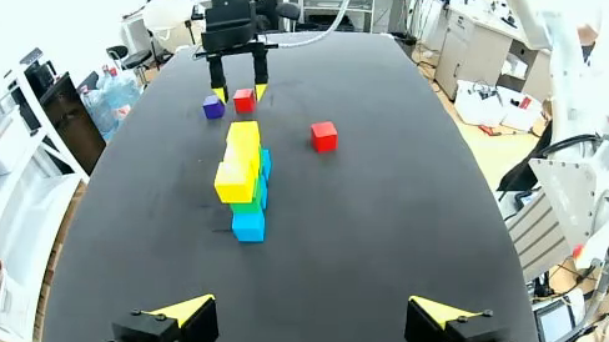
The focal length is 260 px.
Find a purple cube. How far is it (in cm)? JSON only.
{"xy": [214, 105], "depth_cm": 41.1}
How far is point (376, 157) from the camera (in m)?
0.372
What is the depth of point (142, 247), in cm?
28.9
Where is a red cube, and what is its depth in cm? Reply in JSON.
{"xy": [325, 132], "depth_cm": 36.0}
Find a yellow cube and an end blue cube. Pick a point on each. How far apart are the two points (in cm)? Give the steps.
Yellow cube: at (232, 180), depth ~ 23.8 cm
End blue cube: at (246, 224), depth ~ 27.6 cm
Gap in the image plane ~ 4.4 cm
Depth gap = 27.6 - 23.8 = 3.8 cm
Distance = sqrt(gap in the image plane**2 + depth gap**2) = sqrt(4.4**2 + 3.8**2) = 5.8 cm
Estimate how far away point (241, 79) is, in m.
0.514
